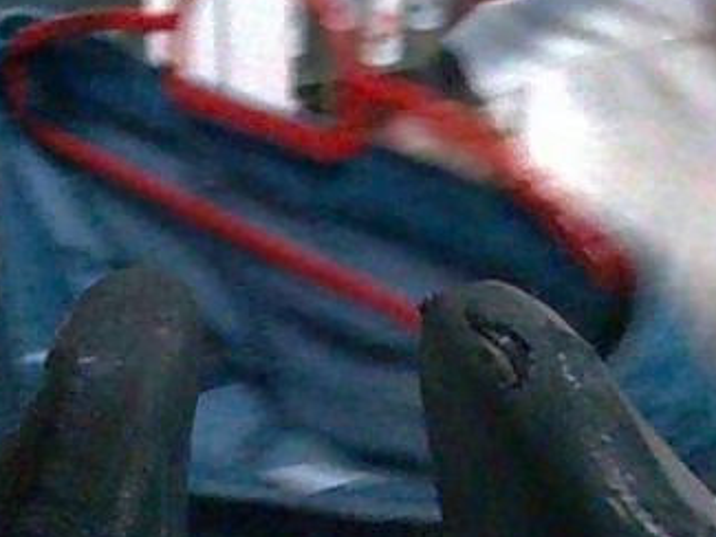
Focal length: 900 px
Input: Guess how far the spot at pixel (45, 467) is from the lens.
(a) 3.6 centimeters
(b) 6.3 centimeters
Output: b
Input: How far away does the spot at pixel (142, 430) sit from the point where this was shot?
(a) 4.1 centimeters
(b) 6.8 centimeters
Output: b
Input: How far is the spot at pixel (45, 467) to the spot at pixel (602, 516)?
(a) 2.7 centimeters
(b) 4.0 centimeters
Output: b
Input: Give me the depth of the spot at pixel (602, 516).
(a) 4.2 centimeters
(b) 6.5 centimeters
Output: b
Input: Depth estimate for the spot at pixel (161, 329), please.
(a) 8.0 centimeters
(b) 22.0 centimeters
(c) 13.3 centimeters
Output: a
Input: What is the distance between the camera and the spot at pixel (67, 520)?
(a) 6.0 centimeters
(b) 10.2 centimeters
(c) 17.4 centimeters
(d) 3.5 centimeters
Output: a
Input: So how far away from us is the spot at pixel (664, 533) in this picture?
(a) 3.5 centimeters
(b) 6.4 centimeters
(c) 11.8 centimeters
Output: b
